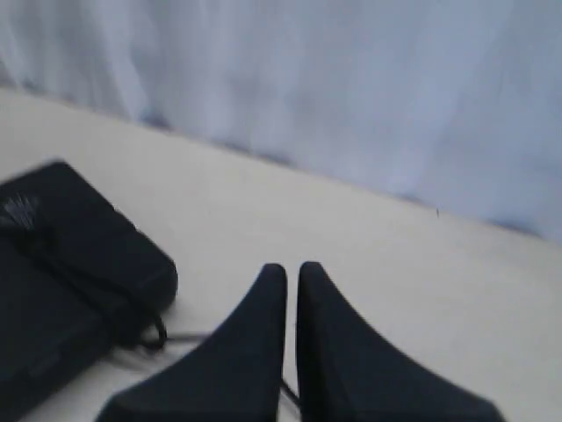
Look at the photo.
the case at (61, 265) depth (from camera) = 398mm
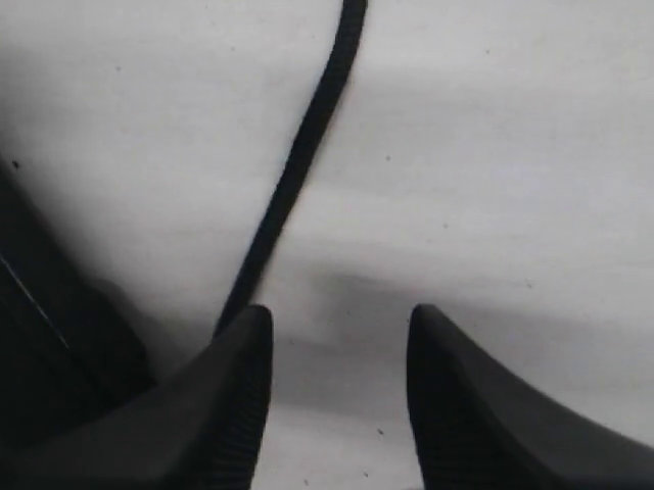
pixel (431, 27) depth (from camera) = 140mm
